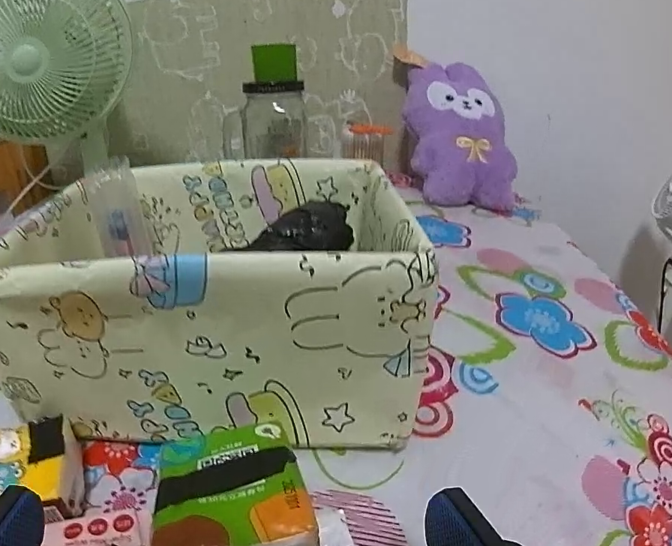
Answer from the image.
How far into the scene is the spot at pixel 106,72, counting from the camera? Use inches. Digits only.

16.1

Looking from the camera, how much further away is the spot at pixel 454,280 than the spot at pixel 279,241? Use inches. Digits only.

4.7

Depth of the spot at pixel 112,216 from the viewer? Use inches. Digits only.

9.3

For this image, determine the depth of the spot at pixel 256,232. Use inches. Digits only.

11.8

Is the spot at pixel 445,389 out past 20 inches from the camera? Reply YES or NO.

NO

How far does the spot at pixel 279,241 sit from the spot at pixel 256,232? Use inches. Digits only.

2.3

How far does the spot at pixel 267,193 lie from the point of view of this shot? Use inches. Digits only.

11.4

